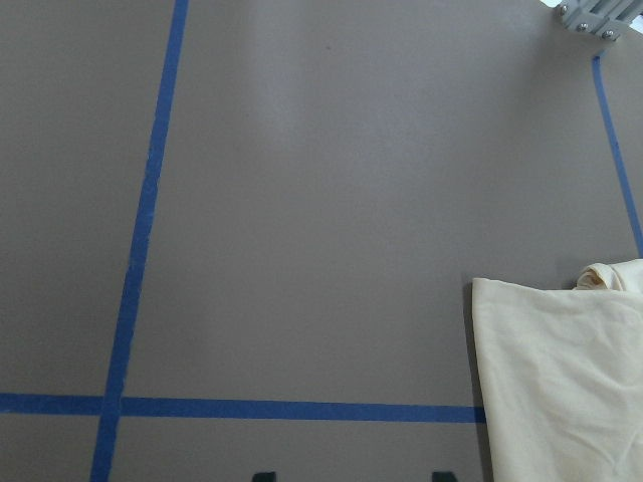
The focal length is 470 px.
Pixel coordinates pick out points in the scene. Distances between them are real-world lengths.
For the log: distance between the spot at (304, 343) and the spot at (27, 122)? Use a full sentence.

The real-world distance between the spot at (304, 343) and the spot at (27, 122) is approximately 9.0 in.

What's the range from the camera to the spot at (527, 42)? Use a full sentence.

The distance between the camera and the spot at (527, 42) comes out to 18.2 in.

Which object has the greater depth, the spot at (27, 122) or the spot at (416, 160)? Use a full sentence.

Between the spot at (27, 122) and the spot at (416, 160), the one lying at greater depth is the spot at (416, 160).

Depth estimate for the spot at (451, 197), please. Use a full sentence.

The spot at (451, 197) lies at roughly 14.4 in from the camera.

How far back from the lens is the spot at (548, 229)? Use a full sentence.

In camera coordinates, the spot at (548, 229) has a depth of 14.8 in.

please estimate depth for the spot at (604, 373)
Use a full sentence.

The estimated depth of the spot at (604, 373) from the camera is 13.1 in.

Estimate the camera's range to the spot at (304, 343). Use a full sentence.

The spot at (304, 343) has a depth from the camera of 11.6 in.

